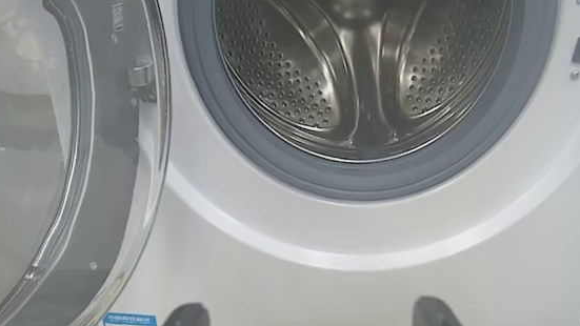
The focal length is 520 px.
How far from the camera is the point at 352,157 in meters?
0.550

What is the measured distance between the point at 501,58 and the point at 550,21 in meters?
0.049

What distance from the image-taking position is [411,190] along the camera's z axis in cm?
54.3

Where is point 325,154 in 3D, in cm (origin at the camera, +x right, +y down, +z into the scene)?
(3.5, -0.8, 55.1)

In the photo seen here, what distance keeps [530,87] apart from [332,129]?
0.194 m

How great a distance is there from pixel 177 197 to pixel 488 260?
333 millimetres

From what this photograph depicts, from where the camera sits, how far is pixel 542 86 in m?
0.486

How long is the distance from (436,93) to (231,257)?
273 mm

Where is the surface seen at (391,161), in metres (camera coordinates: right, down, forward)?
(0.102, 0.000, 0.543)

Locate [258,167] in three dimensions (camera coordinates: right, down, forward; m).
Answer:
(-0.034, 0.007, 0.542)

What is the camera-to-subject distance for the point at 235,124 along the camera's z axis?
20.59 inches

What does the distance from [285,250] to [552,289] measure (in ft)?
0.977

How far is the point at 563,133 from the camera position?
498mm

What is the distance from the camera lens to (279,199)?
55.2 cm

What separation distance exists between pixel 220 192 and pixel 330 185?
0.113 meters

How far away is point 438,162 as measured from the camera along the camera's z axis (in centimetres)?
52.4

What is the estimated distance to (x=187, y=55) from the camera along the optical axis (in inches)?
19.35

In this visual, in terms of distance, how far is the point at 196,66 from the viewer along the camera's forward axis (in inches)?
19.51
